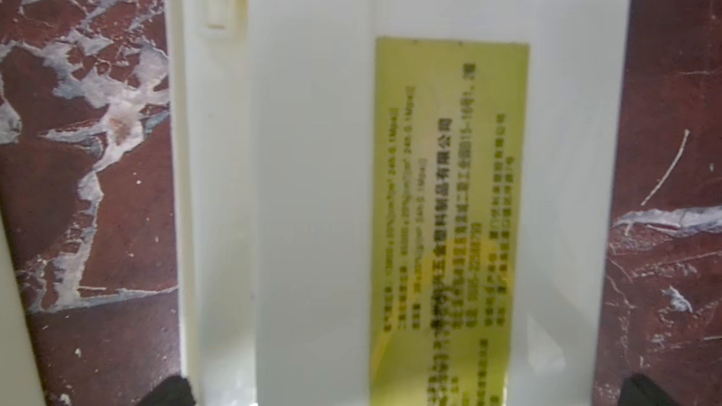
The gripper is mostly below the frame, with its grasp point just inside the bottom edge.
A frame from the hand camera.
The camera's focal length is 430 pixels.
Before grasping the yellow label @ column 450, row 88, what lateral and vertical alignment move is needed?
right by 0.8 cm; up by 6.2 cm
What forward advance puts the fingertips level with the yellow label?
1.4 cm
